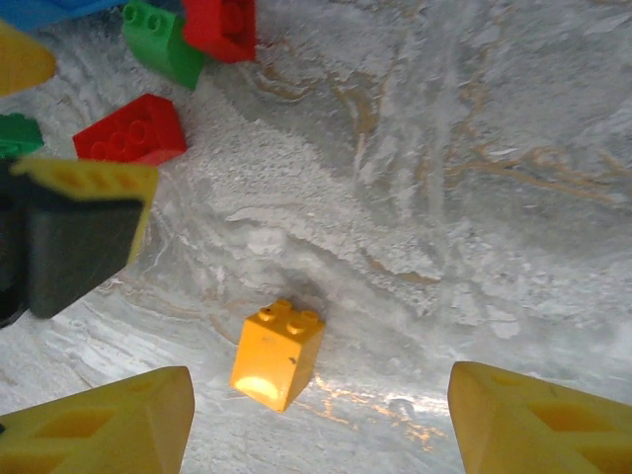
Prompt: Which side border of the image, right or left, has less space between it and the red lego seen at (x=220, y=27)?
Response: Left.

Prompt: If this photo were flipped vertically, which side would the green brick seen at (x=152, y=30) be on, left or right?
Response: Left.

